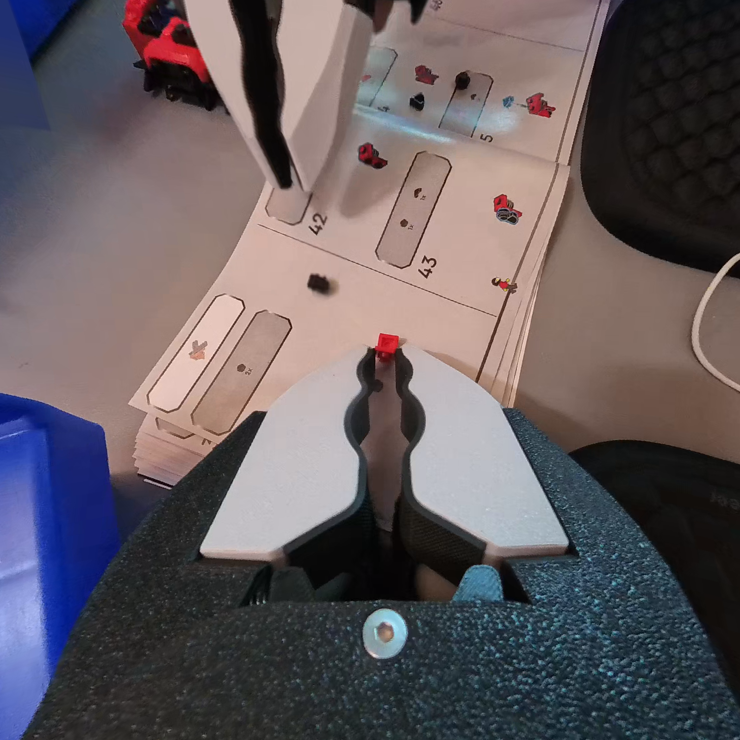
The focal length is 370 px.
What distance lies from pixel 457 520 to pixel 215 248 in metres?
0.160

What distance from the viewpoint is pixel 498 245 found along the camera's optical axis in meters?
0.166

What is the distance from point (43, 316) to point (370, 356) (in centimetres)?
14.5

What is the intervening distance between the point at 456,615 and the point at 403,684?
0.011m

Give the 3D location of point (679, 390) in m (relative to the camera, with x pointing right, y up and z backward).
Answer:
(0.127, -0.008, -0.146)

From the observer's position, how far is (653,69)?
17.8 centimetres

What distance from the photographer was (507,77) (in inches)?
8.03

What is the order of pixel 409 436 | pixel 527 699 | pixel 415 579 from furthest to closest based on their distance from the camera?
1. pixel 415 579
2. pixel 409 436
3. pixel 527 699

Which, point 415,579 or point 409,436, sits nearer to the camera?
point 409,436

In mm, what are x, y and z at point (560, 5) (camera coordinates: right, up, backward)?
(115, 219, -223)

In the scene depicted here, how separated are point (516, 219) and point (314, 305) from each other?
3.93 inches

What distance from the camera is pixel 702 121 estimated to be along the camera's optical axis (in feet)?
0.548

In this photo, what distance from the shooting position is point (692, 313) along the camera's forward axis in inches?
6.20

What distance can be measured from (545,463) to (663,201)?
15.2cm

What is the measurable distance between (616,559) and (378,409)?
0.096m

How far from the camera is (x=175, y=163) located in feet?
0.624

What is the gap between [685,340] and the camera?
0.504 ft

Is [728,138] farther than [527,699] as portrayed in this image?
Yes

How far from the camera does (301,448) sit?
0.278 feet

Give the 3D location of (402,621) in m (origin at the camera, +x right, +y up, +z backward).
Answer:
(0.005, -0.035, -0.051)

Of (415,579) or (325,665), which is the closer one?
(325,665)

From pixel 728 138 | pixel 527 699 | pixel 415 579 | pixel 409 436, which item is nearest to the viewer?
pixel 527 699

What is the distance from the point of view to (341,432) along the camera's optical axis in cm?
8.8
